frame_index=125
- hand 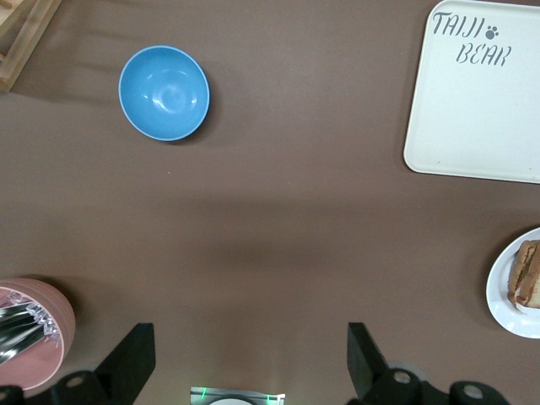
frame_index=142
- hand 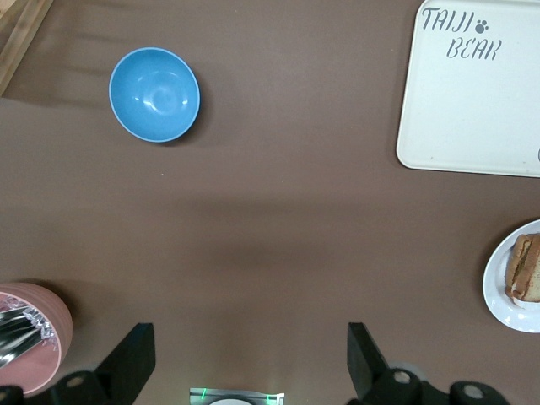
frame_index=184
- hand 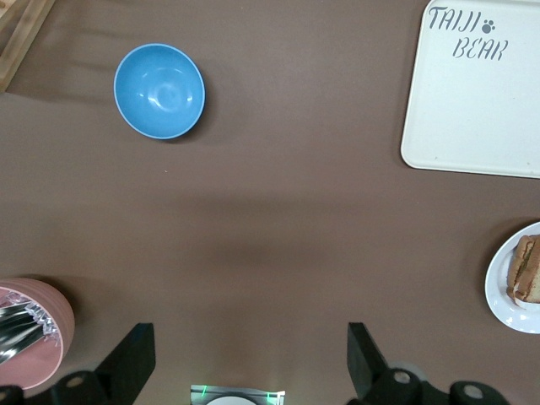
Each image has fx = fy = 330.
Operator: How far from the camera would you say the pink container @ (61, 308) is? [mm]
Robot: 561 millimetres
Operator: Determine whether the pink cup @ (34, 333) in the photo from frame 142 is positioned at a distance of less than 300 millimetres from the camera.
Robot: No
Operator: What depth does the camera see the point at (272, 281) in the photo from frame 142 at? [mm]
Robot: 611 millimetres
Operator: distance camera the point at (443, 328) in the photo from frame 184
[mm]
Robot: 634 millimetres
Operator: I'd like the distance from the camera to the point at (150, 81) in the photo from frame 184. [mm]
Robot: 512 millimetres
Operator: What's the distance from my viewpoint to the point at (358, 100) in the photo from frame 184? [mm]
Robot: 535 millimetres
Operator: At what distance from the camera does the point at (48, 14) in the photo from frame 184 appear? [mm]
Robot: 508 millimetres
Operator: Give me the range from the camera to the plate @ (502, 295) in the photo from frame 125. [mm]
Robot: 603 millimetres
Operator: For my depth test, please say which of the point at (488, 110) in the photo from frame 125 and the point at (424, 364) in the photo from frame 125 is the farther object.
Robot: The point at (424, 364) in the photo from frame 125
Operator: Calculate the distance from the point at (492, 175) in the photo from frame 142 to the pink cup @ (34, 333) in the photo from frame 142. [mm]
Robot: 859 millimetres
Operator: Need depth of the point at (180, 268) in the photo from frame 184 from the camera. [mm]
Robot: 607 millimetres
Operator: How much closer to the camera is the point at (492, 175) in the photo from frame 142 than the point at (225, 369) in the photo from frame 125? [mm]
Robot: 94 millimetres
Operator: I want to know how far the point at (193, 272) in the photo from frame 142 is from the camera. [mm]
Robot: 608 millimetres
